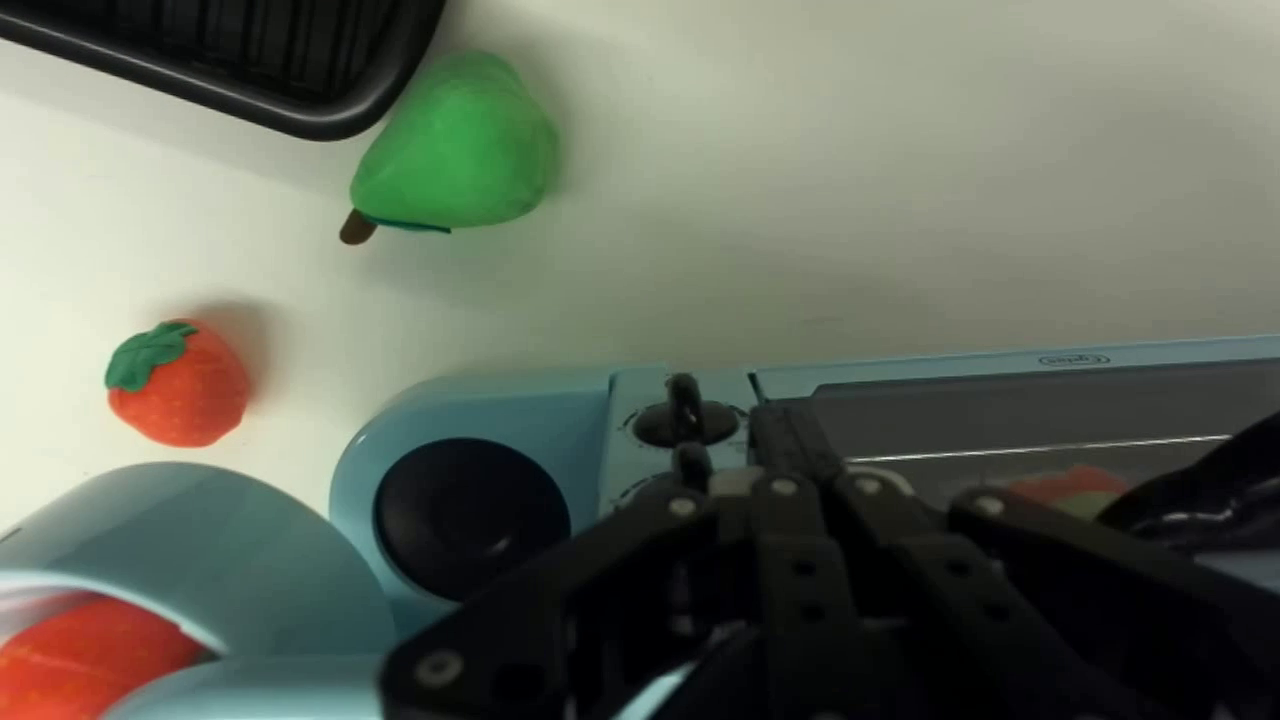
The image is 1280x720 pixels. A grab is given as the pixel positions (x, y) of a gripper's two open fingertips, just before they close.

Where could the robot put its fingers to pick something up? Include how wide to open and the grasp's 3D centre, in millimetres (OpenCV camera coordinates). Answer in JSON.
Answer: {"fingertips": [[423, 37], [519, 240]], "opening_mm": 80, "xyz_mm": [-65, -84, 279]}

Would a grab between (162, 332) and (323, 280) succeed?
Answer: No

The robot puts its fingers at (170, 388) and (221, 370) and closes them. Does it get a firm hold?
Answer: No

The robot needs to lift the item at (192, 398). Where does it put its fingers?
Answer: [[144, 290], [237, 465]]

